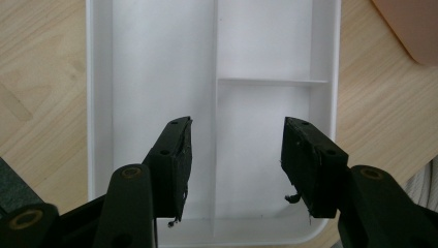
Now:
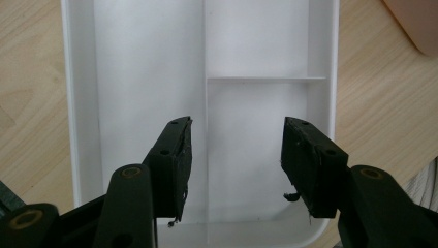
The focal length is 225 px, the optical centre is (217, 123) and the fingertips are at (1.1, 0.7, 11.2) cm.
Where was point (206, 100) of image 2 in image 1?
[216, 100]
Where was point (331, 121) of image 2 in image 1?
[332, 123]
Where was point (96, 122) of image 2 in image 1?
[110, 117]
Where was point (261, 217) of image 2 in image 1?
[264, 214]
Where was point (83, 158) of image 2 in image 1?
[97, 151]
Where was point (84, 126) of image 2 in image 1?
[99, 120]
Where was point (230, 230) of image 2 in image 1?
[235, 226]
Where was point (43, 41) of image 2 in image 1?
[64, 41]
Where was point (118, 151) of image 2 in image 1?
[129, 145]
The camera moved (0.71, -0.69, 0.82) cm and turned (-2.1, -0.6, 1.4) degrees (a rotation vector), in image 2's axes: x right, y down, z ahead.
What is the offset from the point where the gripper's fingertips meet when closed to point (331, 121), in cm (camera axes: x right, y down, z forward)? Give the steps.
Same point in image 1: (332, 123)
Lens distortion: small
With the camera's turn undone = (332, 123) rotated by (2.1, 0.6, -1.4) degrees = (335, 112)
Parallax in y = 112 - 121 = -9 px, too small to triangulate
Depth by eye ≈ 13.9 cm
Right of the camera = (x - centre x) × depth / focal length = (331 - 217) × 13.9 / 225 = 7.0 cm
Down from the camera = (y - centre y) × depth / focal length = (121 - 123) × 13.9 / 225 = -0.1 cm
From the fingertips = (right, down, depth) - fingertips = (7.0, -0.1, 13.9) - (1.1, 0.7, 11.2) = (5.9, -0.8, 2.7) cm
Between the fingers? no
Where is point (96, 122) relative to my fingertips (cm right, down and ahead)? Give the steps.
Same point in image 1: (110, 117)
Lens distortion: small
With the camera's turn undone = (110, 117) rotated by (2.1, 0.6, -1.4) degrees = (113, 111)
Parallax in x = 113 - 96 = 17 px
Pixels from centre = 113 - 217 = -104 px
Depth = (focal length × move right - pixels from centre × move ahead) / parallax = (225 × 0.71 - (-104) × 0.82) / 17 = (159.75 - (-85.28)) / 17 = 245.03 / 17 = 14.4 cm
Right of the camera = (x - centre x) × depth / focal length = (96 - 217) × 14.4 / 225 = -7.7 cm
Down from the camera = (y - centre y) × depth / focal length = (122 - 123) × 14.4 / 225 = -0.1 cm
From the fingertips = (right, down, depth) - fingertips = (-7.7, -0.1, 14.4) - (1.1, 0.7, 11.2) = (-8.8, -0.8, 3.2) cm
Between the fingers? no
